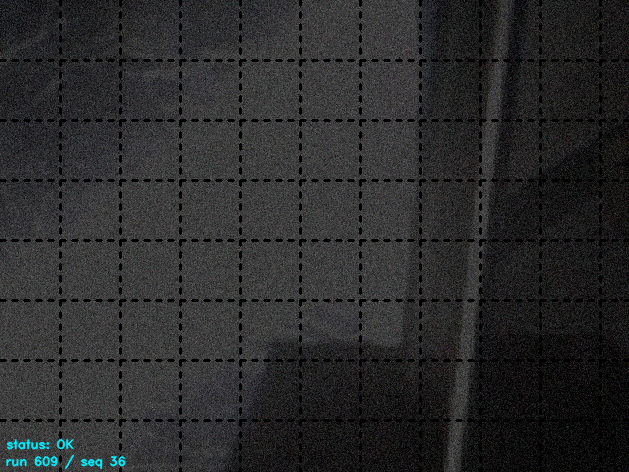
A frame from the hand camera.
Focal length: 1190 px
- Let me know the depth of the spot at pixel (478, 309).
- About 10.9 cm.
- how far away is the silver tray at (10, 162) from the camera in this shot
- About 17.5 cm.
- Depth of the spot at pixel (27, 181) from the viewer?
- About 17.4 cm.
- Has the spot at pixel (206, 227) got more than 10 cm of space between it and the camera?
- Yep.
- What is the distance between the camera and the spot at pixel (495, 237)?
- About 11.8 cm.
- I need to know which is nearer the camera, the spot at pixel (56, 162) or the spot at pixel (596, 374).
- The spot at pixel (596, 374).
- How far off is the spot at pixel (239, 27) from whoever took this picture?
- About 17.2 cm.
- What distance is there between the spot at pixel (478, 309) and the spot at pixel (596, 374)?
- About 1.3 cm.
